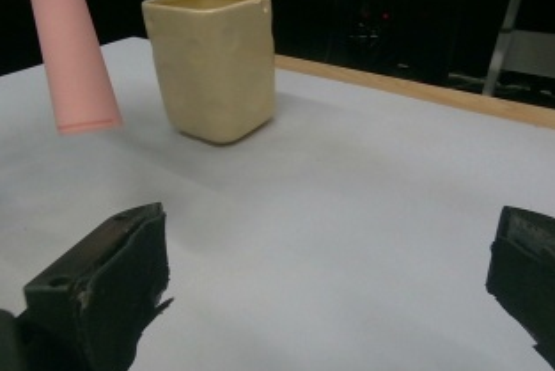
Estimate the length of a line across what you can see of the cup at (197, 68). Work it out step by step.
True size ~ 9.8 cm
Opposite edges: (156, 68), (273, 68)
Size in pixels = 273 - 156 = 117 px
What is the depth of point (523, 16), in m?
1.426
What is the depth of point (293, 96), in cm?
42.2
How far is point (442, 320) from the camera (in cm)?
19.5
